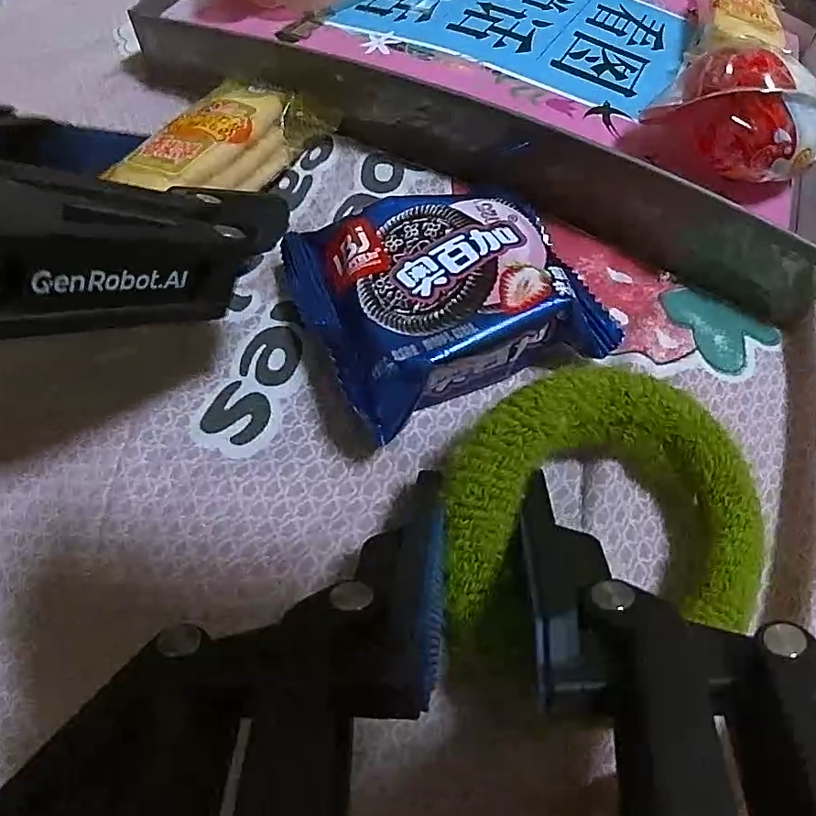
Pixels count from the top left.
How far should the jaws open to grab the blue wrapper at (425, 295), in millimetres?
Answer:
About 60 millimetres.
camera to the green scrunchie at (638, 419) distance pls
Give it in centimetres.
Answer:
Looks like 12.3 centimetres.
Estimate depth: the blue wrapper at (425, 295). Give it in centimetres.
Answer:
It's roughly 12.9 centimetres from the lens.
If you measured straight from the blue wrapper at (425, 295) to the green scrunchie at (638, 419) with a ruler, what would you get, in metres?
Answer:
Around 0.056 metres.
